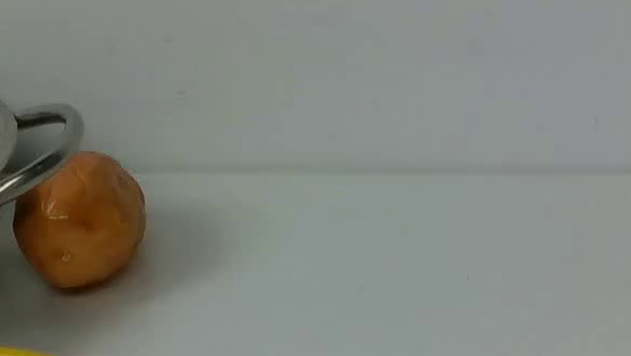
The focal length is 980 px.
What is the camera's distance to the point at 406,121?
54.9 centimetres

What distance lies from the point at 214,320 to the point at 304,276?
52mm

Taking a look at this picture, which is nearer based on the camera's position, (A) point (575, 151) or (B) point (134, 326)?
(B) point (134, 326)

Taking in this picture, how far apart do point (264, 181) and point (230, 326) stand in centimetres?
13.7

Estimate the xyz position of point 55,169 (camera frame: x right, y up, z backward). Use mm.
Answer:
(-109, 3, -416)

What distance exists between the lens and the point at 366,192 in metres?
0.529

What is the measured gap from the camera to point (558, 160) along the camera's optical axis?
55.0 cm

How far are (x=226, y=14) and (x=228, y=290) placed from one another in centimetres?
16.0

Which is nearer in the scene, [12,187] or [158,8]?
[12,187]

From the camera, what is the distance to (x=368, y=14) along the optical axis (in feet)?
1.712

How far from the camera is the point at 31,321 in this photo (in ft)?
1.432

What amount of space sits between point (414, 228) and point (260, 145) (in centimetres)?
11.9

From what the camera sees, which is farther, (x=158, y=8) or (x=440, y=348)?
(x=158, y=8)

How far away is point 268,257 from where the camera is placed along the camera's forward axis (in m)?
0.474

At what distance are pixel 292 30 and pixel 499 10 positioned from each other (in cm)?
10.8

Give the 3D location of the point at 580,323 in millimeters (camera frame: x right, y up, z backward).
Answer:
(112, -61, -411)

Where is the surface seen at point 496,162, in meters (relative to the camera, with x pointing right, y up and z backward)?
(0.101, 0.009, -0.554)

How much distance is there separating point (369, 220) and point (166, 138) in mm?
141

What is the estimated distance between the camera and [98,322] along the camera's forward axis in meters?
0.432

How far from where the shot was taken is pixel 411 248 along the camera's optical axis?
1.556 feet

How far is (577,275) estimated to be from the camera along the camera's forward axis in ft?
1.456
